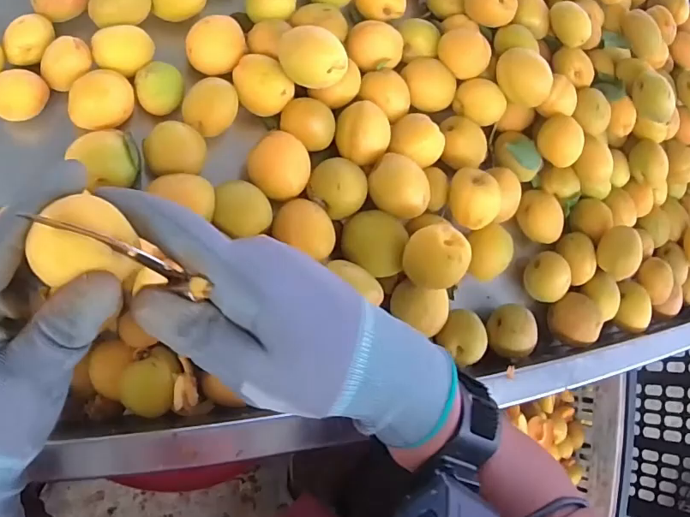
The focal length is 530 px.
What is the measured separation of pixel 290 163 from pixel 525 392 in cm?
24.9

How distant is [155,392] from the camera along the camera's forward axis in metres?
0.304

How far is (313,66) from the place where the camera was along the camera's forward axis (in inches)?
13.77

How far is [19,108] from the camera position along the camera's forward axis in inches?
12.10

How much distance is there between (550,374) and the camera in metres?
0.407

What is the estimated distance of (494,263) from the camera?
420mm

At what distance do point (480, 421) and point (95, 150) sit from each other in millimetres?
285

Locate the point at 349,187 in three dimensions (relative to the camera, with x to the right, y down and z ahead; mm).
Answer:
(4, -51, 376)

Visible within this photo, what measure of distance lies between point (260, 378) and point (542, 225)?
331 millimetres

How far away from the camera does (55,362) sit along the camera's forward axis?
18.1 centimetres

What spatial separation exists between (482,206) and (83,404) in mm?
326

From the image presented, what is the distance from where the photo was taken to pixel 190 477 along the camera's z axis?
1.503 ft

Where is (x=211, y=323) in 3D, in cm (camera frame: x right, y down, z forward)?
(-5.3, 2.6, 20.4)

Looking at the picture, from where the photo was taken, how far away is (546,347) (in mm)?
471

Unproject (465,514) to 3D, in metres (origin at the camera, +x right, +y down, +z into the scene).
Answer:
(0.064, 0.117, 0.226)

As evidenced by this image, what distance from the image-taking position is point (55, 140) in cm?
35.1
